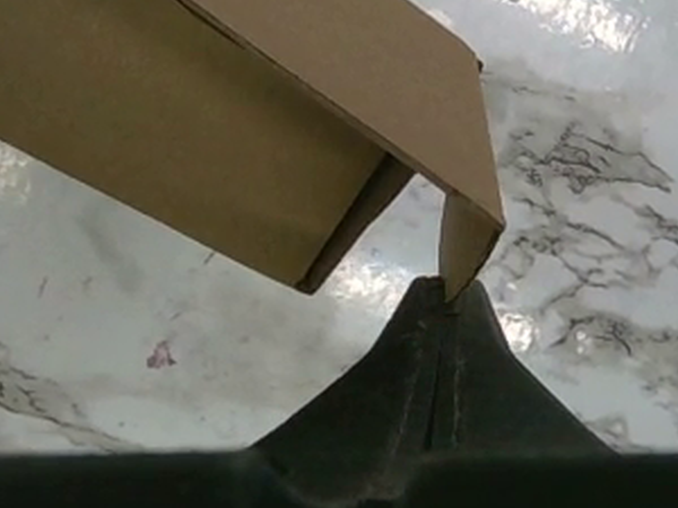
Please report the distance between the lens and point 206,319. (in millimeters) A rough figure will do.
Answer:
254 mm
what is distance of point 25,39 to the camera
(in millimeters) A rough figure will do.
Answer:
140 mm
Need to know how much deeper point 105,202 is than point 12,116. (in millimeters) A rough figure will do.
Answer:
96 mm
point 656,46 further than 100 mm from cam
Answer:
yes
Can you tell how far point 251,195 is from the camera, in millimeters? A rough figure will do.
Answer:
152 mm
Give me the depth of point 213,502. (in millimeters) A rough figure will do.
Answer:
37 mm
